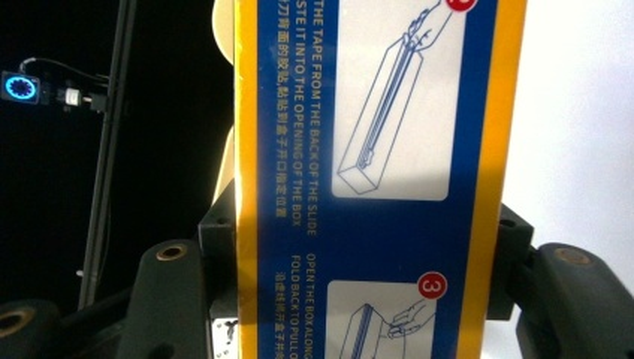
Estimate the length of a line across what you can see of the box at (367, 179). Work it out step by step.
Actual size ≈ 5.6 cm
Edges: (237, 179), (501, 179)
Size in pixels = 501 - 237 = 264 px
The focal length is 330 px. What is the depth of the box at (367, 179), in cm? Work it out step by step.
Depth = focal length × actual size / size in pixels = 330 × 5.6 / 264 = 7.0 cm
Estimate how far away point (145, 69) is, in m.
0.935
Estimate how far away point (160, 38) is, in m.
0.933
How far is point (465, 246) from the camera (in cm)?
7.1
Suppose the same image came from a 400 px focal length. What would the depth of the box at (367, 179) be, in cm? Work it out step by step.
Depth = focal length × actual size / size in pixels = 400 × 5.6 / 264 = 8.5 cm
